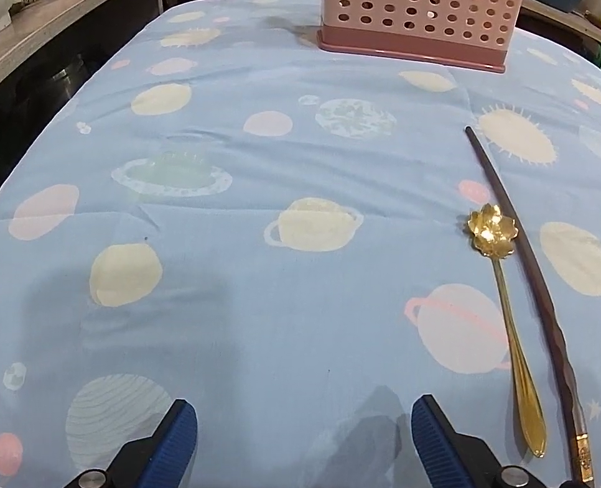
* **deeper of the point at x=191, y=72 and the point at x=124, y=127:** point at x=191, y=72
* **range to the point at x=347, y=125 (centimetres):** 22.9
* **the point at x=166, y=479 range from camera (centimetres):** 8.2
* **the point at x=260, y=245 depth (centimetres):** 16.8
* **depth to the point at x=338, y=5 (centimetres):** 28.3
* **the point at x=204, y=117 z-depth (centimetres):** 23.5
